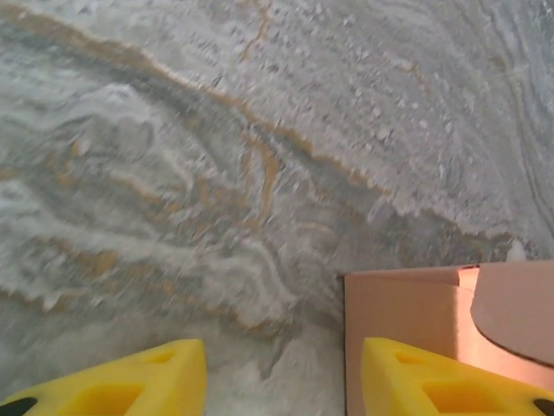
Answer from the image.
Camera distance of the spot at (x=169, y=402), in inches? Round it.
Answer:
Its depth is about 3 in.
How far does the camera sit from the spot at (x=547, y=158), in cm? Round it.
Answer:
Around 20 cm.
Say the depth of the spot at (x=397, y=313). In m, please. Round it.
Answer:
It's roughly 0.10 m from the lens.
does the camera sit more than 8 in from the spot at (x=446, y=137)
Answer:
no
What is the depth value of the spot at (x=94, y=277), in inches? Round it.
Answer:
Roughly 3 in.
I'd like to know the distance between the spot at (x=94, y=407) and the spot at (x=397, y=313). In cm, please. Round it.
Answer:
Roughly 7 cm in a straight line.
